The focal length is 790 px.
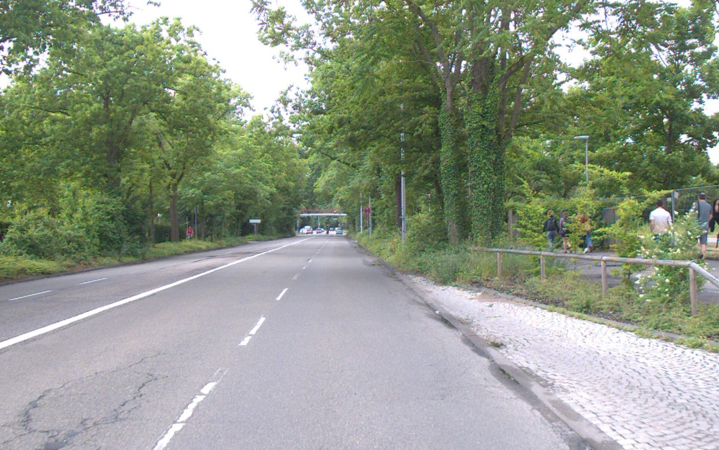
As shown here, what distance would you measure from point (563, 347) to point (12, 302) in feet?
40.4

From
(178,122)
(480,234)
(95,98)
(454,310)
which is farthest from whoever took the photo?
(178,122)

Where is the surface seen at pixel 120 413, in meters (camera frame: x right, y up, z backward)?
(-1.92, -1.44, -6.34)

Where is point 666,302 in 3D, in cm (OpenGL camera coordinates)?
(414, -100, -1080)

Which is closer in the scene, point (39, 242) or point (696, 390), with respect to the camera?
point (696, 390)

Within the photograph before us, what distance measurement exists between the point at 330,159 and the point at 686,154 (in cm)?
3284

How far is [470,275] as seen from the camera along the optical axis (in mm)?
18896

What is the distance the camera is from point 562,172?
1840 inches

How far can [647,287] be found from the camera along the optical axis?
1190 cm

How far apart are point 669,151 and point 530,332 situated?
23366mm

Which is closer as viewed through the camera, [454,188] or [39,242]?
[454,188]

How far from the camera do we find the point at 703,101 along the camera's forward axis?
32182 mm

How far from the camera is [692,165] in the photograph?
1250 inches

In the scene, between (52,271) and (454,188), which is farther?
(52,271)

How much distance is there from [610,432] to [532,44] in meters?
13.9

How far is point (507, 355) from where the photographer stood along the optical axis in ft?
30.1

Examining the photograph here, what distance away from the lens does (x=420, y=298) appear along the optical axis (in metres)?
16.2

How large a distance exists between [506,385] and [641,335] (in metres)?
3.49

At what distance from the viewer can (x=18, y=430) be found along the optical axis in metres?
5.86

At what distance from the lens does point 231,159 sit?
70.8m

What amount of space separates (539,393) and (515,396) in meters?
0.27

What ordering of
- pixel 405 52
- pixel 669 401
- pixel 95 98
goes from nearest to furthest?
pixel 669 401
pixel 405 52
pixel 95 98

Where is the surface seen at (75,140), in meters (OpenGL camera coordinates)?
(-14.46, 4.10, -40.15)
